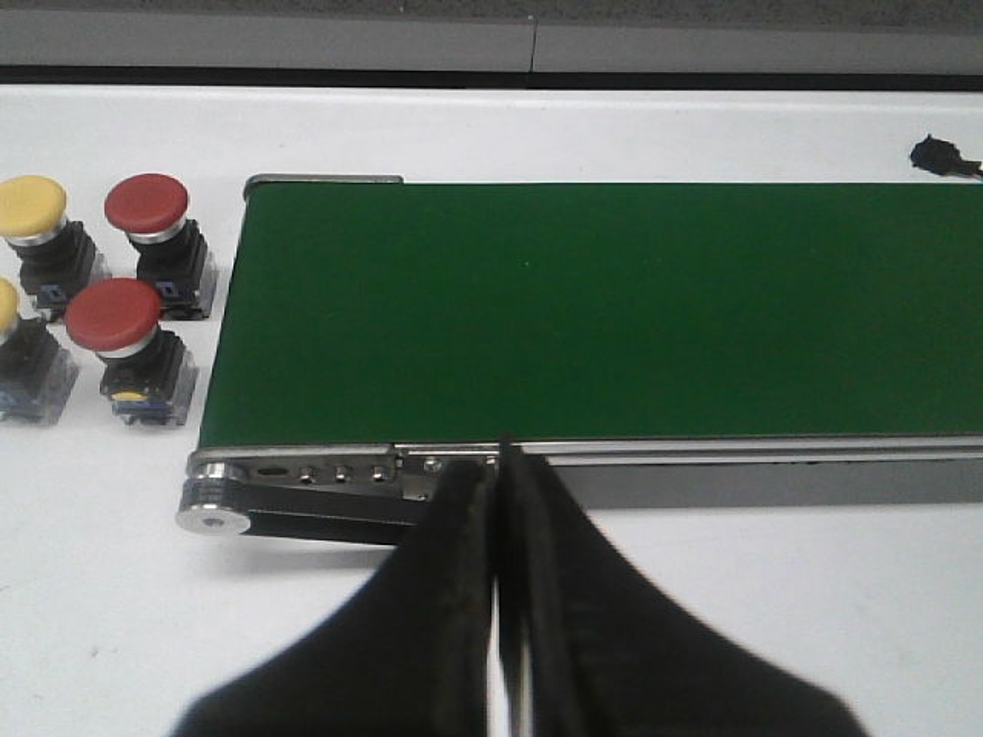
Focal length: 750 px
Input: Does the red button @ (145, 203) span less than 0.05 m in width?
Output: yes
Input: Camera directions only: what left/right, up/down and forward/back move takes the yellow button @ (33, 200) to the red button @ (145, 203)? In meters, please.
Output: right: 0.053 m, down: 0.001 m and forward: 0.001 m
